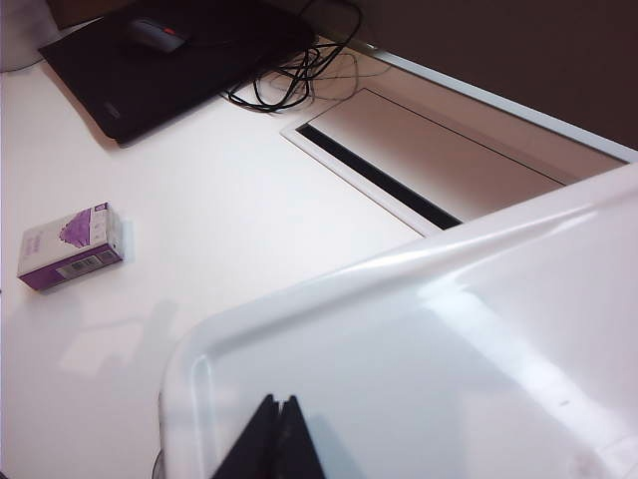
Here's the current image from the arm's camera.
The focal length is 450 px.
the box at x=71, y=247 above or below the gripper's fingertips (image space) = above
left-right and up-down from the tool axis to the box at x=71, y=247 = left 19.3 centimetres, down 11.0 centimetres
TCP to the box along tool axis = 23.2 centimetres
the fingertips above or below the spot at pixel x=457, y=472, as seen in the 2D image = above
